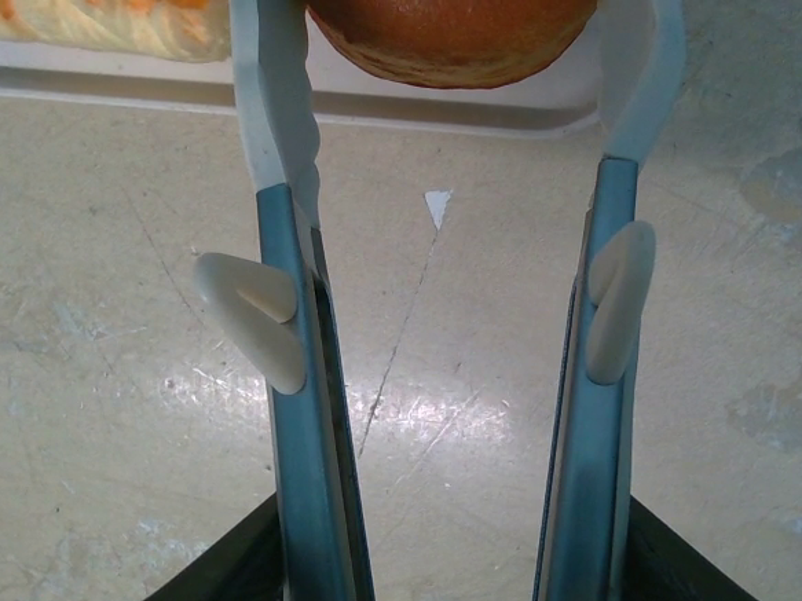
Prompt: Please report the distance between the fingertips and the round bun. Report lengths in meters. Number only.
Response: 0.094

